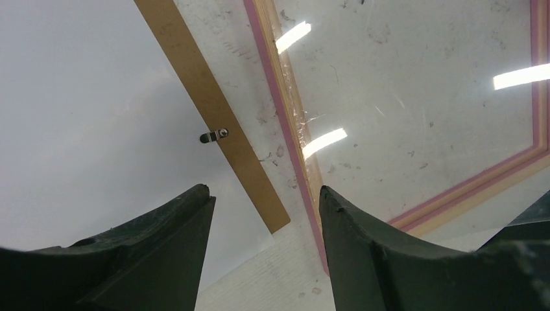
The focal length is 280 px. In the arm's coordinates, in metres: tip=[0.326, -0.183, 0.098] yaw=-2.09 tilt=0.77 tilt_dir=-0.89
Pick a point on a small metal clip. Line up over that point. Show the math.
Small metal clip: pixel (213, 136)
Spot straight below the gripper: (232, 161)
Gap right in the picture ≈ -0.016 m
Gap up in the picture ≈ 0.021 m
Picture right, in the arm's axes = (cos(yaw), sin(yaw)) = (cos(-2.09), sin(-2.09)) = (-0.496, -0.868)
Picture up, in the arm's axes = (-sin(yaw), cos(yaw)) = (0.868, -0.496)
Move = gap right * picture right + gap up * picture up = -0.016 * (-0.496, -0.868) + 0.021 * (0.868, -0.496) = (0.026, 0.003) m
New position = tip + move = (0.326, -0.183) + (0.026, 0.003) = (0.352, -0.180) m
Distance to move = sqrt(0.026^2 + 0.003^2) = 0.026 m
Lined up already (within 0.02 m)? 0.026 >= 0.02, so no
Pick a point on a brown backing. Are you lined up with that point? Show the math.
Brown backing: pixel (241, 164)
Spot straight below the gripper: (232, 161)
Gap right in the picture ≈ 0.007 m
Gap up in the picture ≈ -0.004 m
Picture right, in the arm's axes = (cos(yaw), sin(yaw)) = (cos(-2.09), sin(-2.09)) = (-0.496, -0.868)
Picture up, in the arm's axes = (-sin(yaw), cos(yaw)) = (0.868, -0.496)
Move = gap right * picture right + gap up * picture up = 0.007 * (-0.496, -0.868) + (-0.004) * (0.868, -0.496) = (-0.007, -0.004) m
New position = tip + move = (0.326, -0.183) + (-0.007, -0.004) = (0.319, -0.187) m
Distance to move = sqrt((-0.007)^2 + (-0.004)^2) = 0.008 m
Lined up (within 0.02 m)? 0.008 < 0.02, so yes
